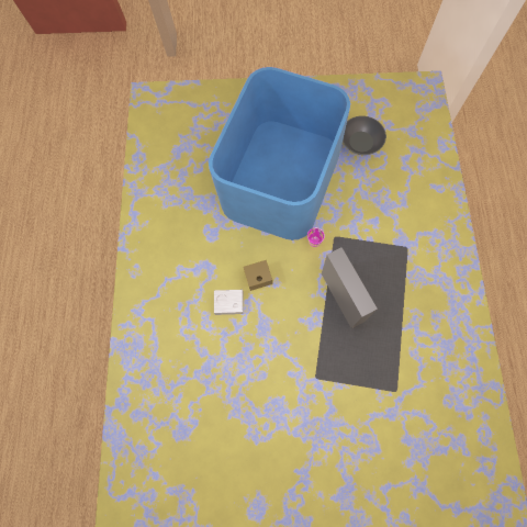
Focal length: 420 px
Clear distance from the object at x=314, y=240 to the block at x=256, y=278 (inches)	5 inches
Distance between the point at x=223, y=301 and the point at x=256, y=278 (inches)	4 inches
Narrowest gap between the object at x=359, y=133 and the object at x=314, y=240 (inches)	10 inches
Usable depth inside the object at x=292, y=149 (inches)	8 inches
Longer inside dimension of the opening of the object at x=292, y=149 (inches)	13 inches
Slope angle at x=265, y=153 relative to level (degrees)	0°
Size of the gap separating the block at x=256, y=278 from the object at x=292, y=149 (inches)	3 inches
